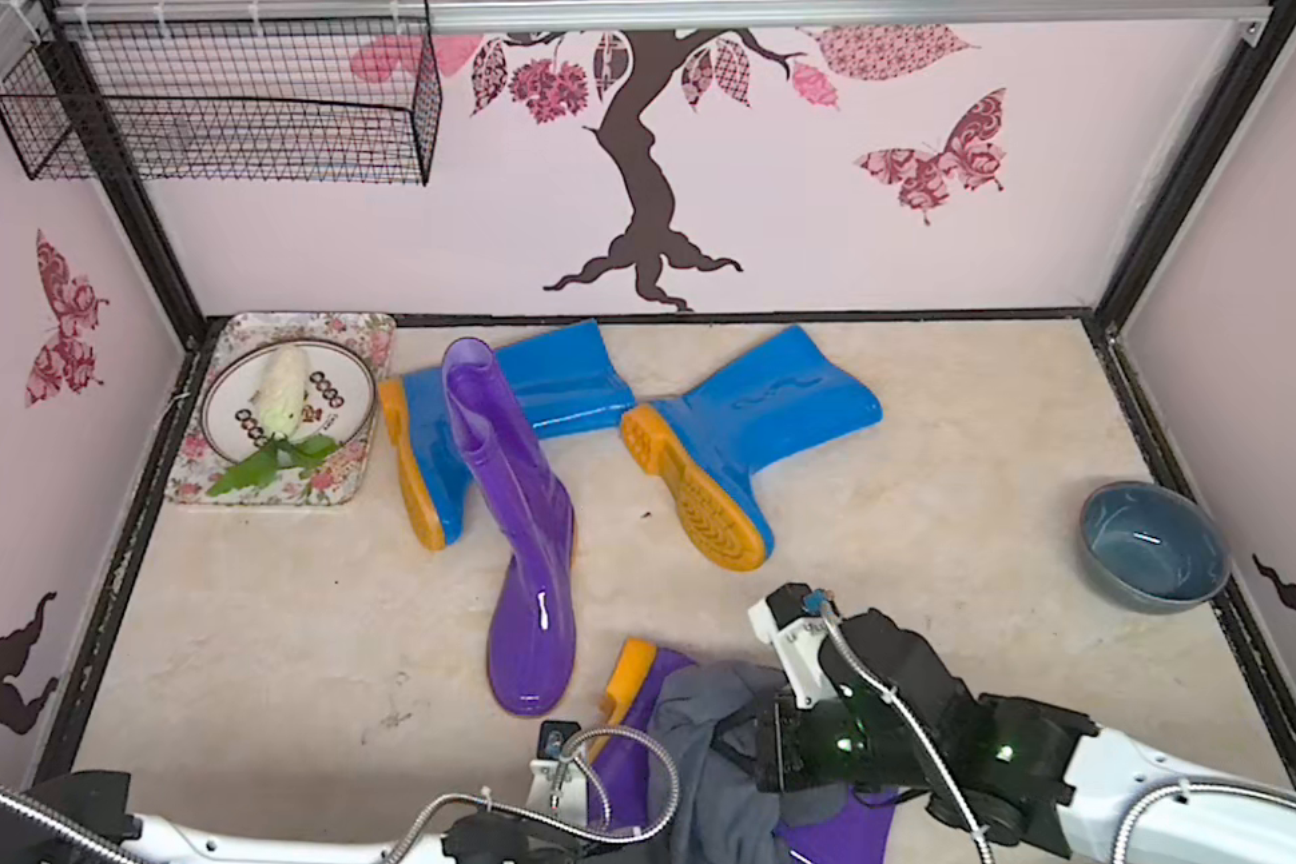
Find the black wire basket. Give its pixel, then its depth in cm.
(245, 64), 94.8 cm
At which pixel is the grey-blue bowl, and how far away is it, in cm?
(1145, 548), 100.5 cm
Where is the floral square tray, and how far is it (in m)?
(282, 410), 1.083 m
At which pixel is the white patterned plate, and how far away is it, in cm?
(341, 395), 113.9 cm
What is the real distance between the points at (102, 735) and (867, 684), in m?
0.72
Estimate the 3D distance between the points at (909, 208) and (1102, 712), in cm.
60.2
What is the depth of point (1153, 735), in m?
0.90
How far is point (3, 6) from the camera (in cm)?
85.6
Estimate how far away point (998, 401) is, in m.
1.16
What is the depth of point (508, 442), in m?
0.91
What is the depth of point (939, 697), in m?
0.61
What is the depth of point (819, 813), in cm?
78.4
